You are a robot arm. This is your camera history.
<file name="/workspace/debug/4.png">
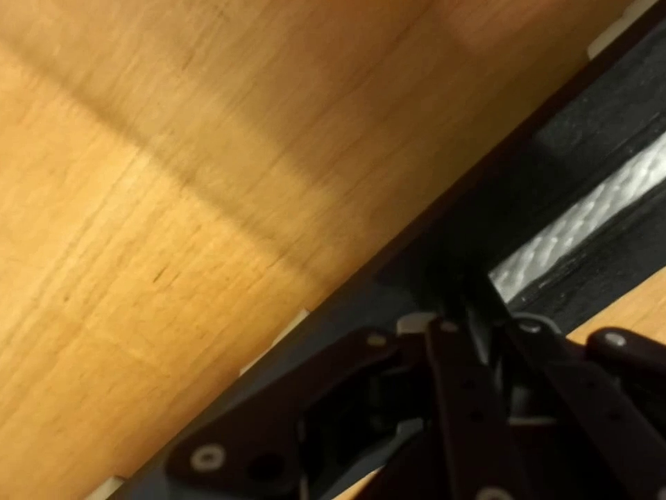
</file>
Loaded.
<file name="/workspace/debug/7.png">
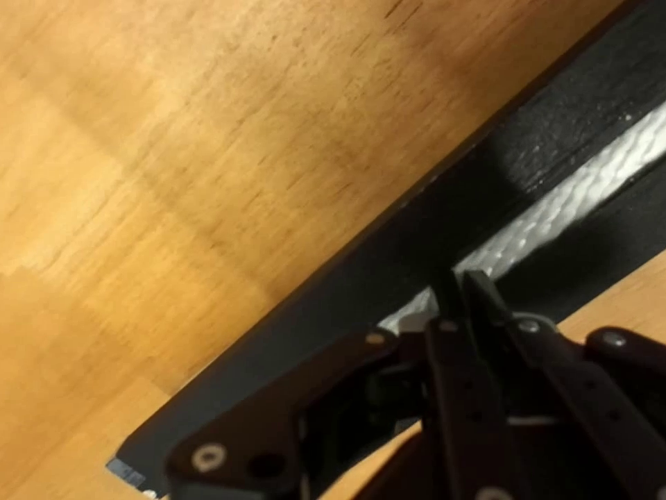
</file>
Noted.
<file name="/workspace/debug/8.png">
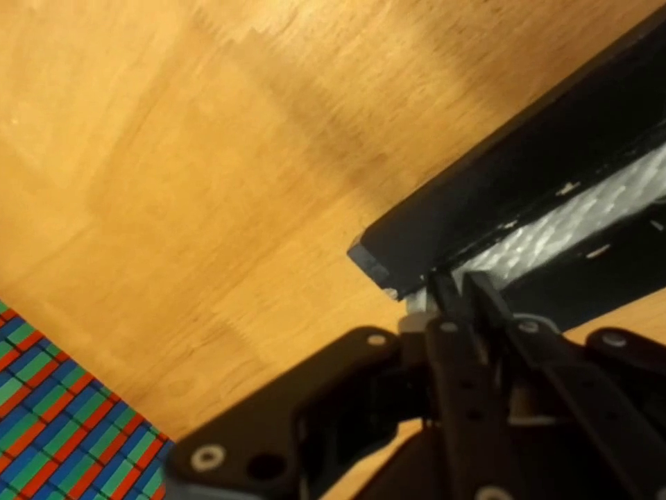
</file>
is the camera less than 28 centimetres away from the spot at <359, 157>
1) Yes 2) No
1) Yes
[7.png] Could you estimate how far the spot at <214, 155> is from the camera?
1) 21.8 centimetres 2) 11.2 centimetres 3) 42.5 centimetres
1) 21.8 centimetres
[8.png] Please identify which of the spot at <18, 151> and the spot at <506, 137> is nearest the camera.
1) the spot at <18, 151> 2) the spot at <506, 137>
2) the spot at <506, 137>
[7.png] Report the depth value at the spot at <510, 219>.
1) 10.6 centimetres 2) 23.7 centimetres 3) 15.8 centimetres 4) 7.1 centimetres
3) 15.8 centimetres
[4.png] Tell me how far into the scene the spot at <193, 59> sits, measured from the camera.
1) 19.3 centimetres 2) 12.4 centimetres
1) 19.3 centimetres
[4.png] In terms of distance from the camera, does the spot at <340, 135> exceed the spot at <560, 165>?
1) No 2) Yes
2) Yes
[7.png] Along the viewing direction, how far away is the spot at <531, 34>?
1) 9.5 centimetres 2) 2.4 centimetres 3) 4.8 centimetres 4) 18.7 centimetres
4) 18.7 centimetres
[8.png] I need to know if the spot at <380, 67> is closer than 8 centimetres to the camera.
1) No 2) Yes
1) No
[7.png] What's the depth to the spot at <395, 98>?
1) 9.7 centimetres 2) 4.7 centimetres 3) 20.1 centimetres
3) 20.1 centimetres
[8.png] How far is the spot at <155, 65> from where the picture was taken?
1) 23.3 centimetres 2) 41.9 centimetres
1) 23.3 centimetres
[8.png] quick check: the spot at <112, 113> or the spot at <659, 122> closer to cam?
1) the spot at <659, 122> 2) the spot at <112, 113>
1) the spot at <659, 122>
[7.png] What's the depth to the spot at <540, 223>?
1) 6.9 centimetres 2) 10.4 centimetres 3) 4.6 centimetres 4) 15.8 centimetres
4) 15.8 centimetres
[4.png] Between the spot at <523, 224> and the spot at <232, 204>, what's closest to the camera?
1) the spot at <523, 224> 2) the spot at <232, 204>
1) the spot at <523, 224>
